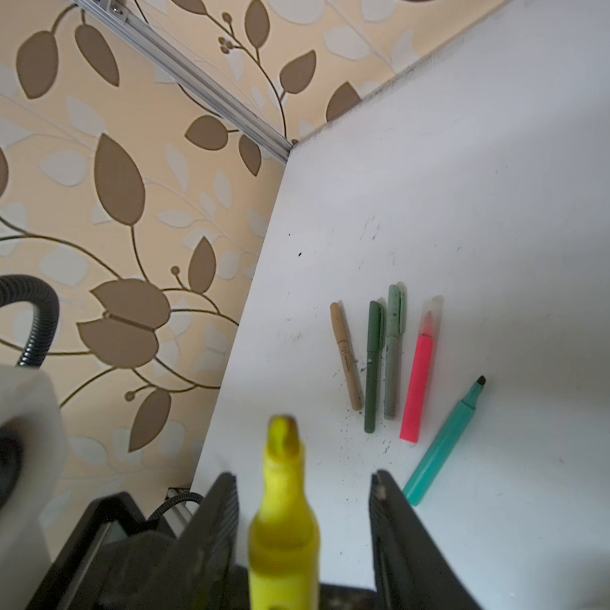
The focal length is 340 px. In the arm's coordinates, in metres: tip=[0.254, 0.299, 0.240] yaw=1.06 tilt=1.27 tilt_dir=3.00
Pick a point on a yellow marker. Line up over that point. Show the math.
Yellow marker: pixel (282, 575)
Spot straight below the gripper: (299, 491)
Gap right in the image: about -0.003 m
Gap up in the image: about -0.017 m
Image right, in the arm's axes = (cos(yaw), sin(yaw)) = (cos(1.06), sin(1.06)) = (0.489, 0.872)
Image up, in the arm's axes = (-sin(yaw), cos(yaw)) = (-0.872, 0.489)
Move = gap right * image right + gap up * image up = -0.003 * (0.489, 0.872) + (-0.017) * (-0.872, 0.489) = (0.013, -0.011) m
New position = tip + move = (0.254, 0.299) + (0.013, -0.011) = (0.267, 0.288) m
Distance to move = sqrt(0.013^2 + (-0.011)^2) = 0.017 m
Already lined up (within 0.02 m)? 0.017 < 0.02, so yes
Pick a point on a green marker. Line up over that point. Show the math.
Green marker: pixel (394, 303)
Spot straight below the gripper: (299, 491)
Gap right in the image: about -0.085 m, after correcting for the viewing angle (in raw pixels, the point is right of the landing spot)
Gap up in the image: about 0.201 m
Image right, in the arm's axes = (cos(yaw), sin(yaw)) = (cos(1.06), sin(1.06)) = (0.489, 0.872)
Image up, in the arm's axes = (-sin(yaw), cos(yaw)) = (-0.872, 0.489)
Move = gap right * image right + gap up * image up = -0.085 * (0.489, 0.872) + 0.201 * (-0.872, 0.489) = (-0.217, 0.024) m
New position = tip + move = (0.254, 0.299) + (-0.217, 0.024) = (0.037, 0.323) m
Distance to move = sqrt((-0.217)^2 + 0.024^2) = 0.218 m
Already lined up (within 0.02 m)? 0.218 >= 0.02, so no
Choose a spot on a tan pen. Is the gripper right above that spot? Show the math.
Tan pen: pixel (340, 331)
Spot straight below the gripper: (299, 491)
Gap right in the image: about -0.169 m, after correcting for the viewing angle (in raw pixels, the point is right of the landing spot)
Gap up in the image: about 0.205 m
Image right, in the arm's axes = (cos(yaw), sin(yaw)) = (cos(1.06), sin(1.06)) = (0.489, 0.872)
Image up, in the arm's axes = (-sin(yaw), cos(yaw)) = (-0.872, 0.489)
Move = gap right * image right + gap up * image up = -0.169 * (0.489, 0.872) + 0.205 * (-0.872, 0.489) = (-0.261, -0.047) m
New position = tip + move = (0.254, 0.299) + (-0.261, -0.047) = (-0.007, 0.252) m
Distance to move = sqrt((-0.261)^2 + (-0.047)^2) = 0.265 m
Lined up (within 0.02 m)? 0.265 >= 0.02, so no
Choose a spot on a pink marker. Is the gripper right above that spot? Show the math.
Pink marker: pixel (431, 308)
Spot straight below the gripper: (299, 491)
Gap right in the image: about -0.051 m, after correcting for the viewing angle (in raw pixels, the point is right of the landing spot)
Gap up in the image: about 0.183 m
Image right, in the arm's axes = (cos(yaw), sin(yaw)) = (cos(1.06), sin(1.06)) = (0.489, 0.872)
Image up, in the arm's axes = (-sin(yaw), cos(yaw)) = (-0.872, 0.489)
Move = gap right * image right + gap up * image up = -0.051 * (0.489, 0.872) + 0.183 * (-0.872, 0.489) = (-0.185, 0.045) m
New position = tip + move = (0.254, 0.299) + (-0.185, 0.045) = (0.069, 0.344) m
Distance to move = sqrt((-0.185)^2 + 0.045^2) = 0.190 m
Lined up (within 0.02 m)? 0.190 >= 0.02, so no
